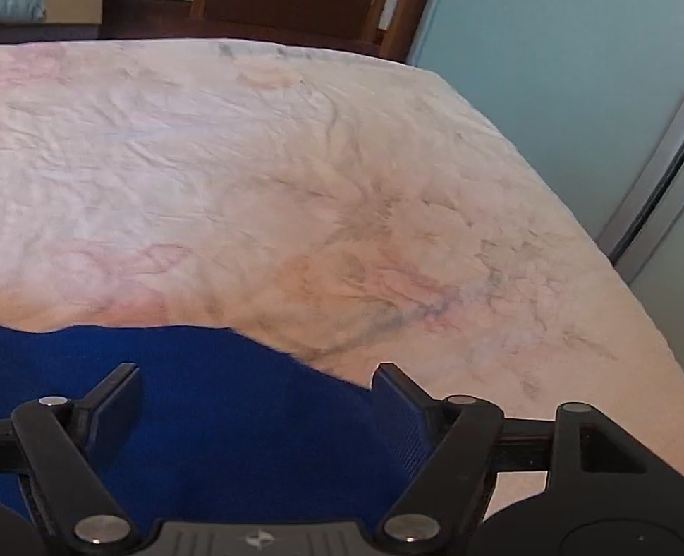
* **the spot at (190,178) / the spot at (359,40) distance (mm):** 2290
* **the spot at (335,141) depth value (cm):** 46.7
